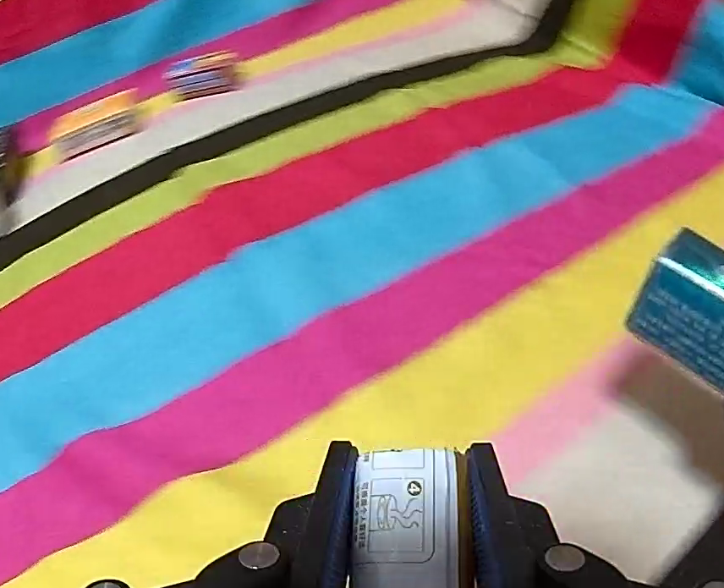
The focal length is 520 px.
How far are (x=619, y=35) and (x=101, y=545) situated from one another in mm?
517

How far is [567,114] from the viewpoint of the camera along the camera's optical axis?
0.345 m

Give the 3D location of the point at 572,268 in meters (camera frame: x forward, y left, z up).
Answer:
(0.238, -0.101, 0.013)

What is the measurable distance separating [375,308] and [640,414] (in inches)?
4.83

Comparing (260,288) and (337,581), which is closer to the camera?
(337,581)

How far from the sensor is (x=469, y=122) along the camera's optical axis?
344 mm

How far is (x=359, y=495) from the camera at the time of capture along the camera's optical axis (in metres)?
0.100

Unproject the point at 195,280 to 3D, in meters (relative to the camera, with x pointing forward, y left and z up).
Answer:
(0.259, 0.086, 0.007)

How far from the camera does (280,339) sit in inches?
8.90

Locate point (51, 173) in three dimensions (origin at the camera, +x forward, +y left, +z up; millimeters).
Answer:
(377, 264, 103)

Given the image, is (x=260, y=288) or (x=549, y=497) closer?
(x=549, y=497)

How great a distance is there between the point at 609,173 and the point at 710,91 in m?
0.173

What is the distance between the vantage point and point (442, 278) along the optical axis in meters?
0.242

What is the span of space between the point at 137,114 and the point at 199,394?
0.986ft

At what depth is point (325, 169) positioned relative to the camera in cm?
31.6

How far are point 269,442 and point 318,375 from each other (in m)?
0.035

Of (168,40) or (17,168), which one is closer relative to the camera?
(17,168)

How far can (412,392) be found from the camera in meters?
0.201

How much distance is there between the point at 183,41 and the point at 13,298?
31.8cm

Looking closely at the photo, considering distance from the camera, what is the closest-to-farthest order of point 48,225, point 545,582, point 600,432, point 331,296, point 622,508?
point 545,582
point 622,508
point 600,432
point 331,296
point 48,225

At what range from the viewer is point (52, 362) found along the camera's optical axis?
23.1 cm

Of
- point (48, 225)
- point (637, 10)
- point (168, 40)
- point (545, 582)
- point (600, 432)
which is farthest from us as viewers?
point (168, 40)

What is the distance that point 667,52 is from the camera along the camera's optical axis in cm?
35.7
